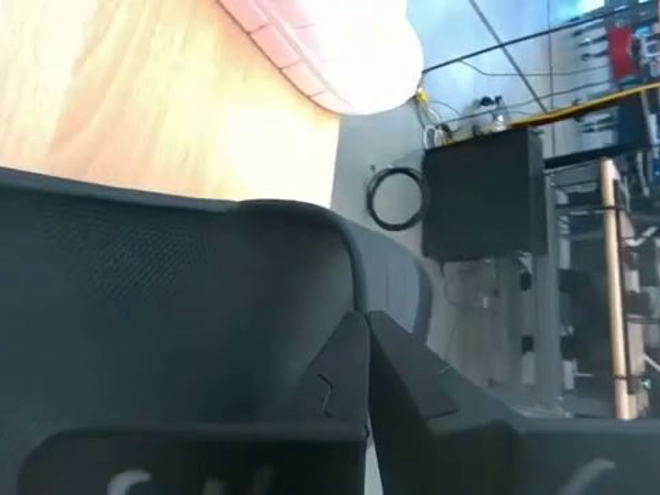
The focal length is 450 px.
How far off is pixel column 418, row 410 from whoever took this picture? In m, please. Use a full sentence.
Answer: The distance from the camera to pixel column 418, row 410 is 0.06 m.
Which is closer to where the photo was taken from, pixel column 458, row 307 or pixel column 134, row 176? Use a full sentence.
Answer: Out of pixel column 458, row 307 and pixel column 134, row 176, closest to the camera is pixel column 134, row 176.
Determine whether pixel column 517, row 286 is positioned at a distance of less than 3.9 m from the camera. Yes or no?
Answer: yes
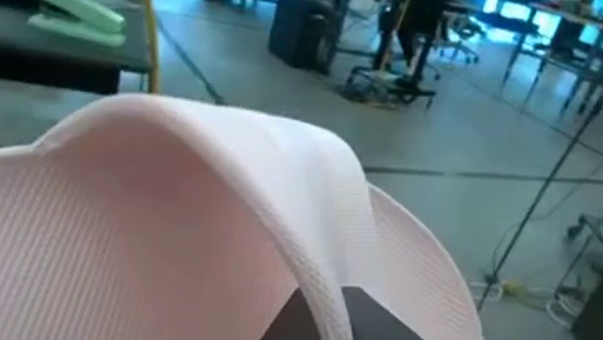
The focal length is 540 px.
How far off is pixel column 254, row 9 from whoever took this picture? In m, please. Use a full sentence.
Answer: The distance from the camera to pixel column 254, row 9 is 5.78 m.
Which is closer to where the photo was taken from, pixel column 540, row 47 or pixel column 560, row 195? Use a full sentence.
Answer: Out of pixel column 540, row 47 and pixel column 560, row 195, closest to the camera is pixel column 560, row 195.
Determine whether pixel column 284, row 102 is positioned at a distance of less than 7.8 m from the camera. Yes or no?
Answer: yes
